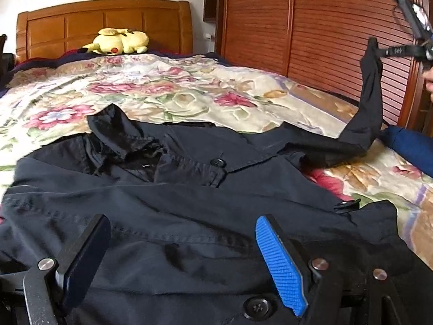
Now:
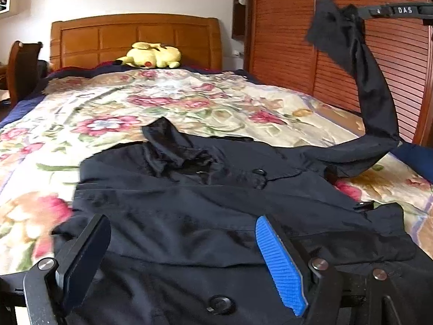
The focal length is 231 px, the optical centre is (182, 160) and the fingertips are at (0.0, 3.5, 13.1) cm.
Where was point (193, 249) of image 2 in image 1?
[118, 269]
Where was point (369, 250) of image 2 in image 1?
[354, 267]
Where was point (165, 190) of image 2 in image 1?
[96, 192]
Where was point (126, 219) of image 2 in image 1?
[48, 228]
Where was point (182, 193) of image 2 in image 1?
[114, 195]
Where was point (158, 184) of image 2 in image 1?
[92, 184]
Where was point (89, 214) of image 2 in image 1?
[11, 222]
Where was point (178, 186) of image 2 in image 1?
[112, 186]
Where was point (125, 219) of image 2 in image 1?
[47, 229]
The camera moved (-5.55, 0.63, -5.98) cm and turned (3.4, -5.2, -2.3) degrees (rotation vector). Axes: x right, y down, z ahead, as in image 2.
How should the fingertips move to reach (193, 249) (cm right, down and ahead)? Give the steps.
Match in image 1: (118, 269)
Lens distortion: too large to triangulate
Estimated depth ≈ 24.1 cm
Right of the camera ≈ 1.2 cm
Down from the camera ≈ 9.9 cm
From the fingertips = (right, down, depth) - fingertips = (1.2, 9.9, 24.1) - (0.0, 3.5, 13.1) = (1.2, 6.4, 11.0) cm
Would the fingertips close on that exact spot? no
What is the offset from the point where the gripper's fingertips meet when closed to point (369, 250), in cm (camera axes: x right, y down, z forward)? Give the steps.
Match in image 1: (354, 267)
Lens distortion: noticeable, but triangulation still works here
With the camera's turn undone = (354, 267) rotated by (-3.4, 5.2, 2.3) degrees = (390, 302)
Disparity in y = 302 - 250 = 52 px
Pixels from centre = 302 - 160 = 142 px
Depth = (focal length * move down - pixels from centre * move ahead) / disparity = (231 * 0.63 - 142 * (-5.98)) / 52 = (145.53 - (-849.16)) / 52 = 994.69 / 52 = 19.1 cm
Right of the camera ≈ 22.2 cm
Down from the camera ≈ 10.8 cm
From the fingertips = (right, down, depth) - fingertips = (22.2, 10.8, 19.1) - (0.0, 3.5, 13.1) = (22.2, 7.3, 6.0) cm
Would the fingertips close on that exact spot? no
